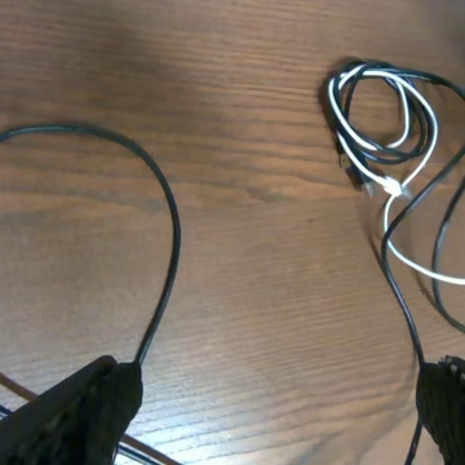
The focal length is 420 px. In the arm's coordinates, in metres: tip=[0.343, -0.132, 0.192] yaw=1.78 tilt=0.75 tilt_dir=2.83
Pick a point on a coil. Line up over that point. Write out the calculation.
Coil: pixel (346, 119)
Where the gripper would land: (154, 332)
Error right in the image: about 0.144 m
Error up in the image: about 0.172 m
Image right, in the arm's axes = (cos(yaw), sin(yaw)) = (cos(1.78), sin(1.78)) = (-0.208, 0.978)
Image up, in the arm's axes = (-sin(yaw), cos(yaw)) = (-0.978, -0.208)
Move = error right * image right + error up * image up = 0.144 * (-0.208, 0.978) + 0.172 * (-0.978, -0.208) = (-0.198, 0.105) m
New position = tip + move = (0.343, -0.132) + (-0.198, 0.105) = (0.145, -0.027) m
Length of the move = sqrt((-0.198)^2 + 0.105^2) = 0.224 m
Lined up to begin with (within 0.02 m)? 0.224 >= 0.02, so no
